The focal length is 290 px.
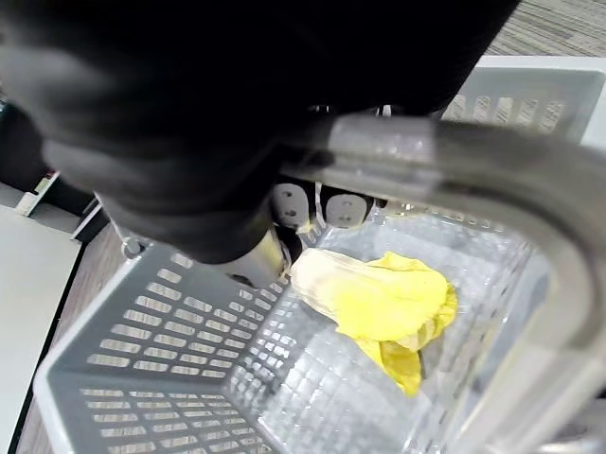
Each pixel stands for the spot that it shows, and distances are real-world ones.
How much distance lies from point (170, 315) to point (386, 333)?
20.5 cm

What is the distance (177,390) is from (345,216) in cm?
28.9

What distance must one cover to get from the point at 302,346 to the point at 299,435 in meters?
0.088

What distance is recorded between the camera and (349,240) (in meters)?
0.364

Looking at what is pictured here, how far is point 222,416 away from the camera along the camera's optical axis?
303 mm

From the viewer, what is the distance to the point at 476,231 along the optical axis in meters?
0.303

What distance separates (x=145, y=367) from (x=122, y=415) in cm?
4.8

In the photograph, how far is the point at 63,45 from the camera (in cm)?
3.9

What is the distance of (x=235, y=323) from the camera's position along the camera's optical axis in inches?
13.12

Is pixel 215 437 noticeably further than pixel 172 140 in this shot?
Yes

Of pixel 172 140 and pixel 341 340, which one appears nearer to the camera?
pixel 172 140

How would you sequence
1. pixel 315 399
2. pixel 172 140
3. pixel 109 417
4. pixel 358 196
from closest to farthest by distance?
1. pixel 172 140
2. pixel 358 196
3. pixel 109 417
4. pixel 315 399

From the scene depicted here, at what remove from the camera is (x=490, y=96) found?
0.688 ft

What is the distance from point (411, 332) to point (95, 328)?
269 millimetres

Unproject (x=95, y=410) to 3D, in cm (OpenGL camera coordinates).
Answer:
(-15.5, -13.5, -22.0)

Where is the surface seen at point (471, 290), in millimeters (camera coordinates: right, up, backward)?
(176, -53, -286)

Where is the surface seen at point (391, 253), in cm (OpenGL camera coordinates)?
(10.2, -1.7, -30.1)

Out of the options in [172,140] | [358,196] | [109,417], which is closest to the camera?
[172,140]

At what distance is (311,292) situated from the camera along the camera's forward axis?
315mm

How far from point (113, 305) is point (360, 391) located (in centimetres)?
24.9

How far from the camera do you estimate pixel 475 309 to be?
27.8 cm

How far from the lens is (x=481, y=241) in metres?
0.298
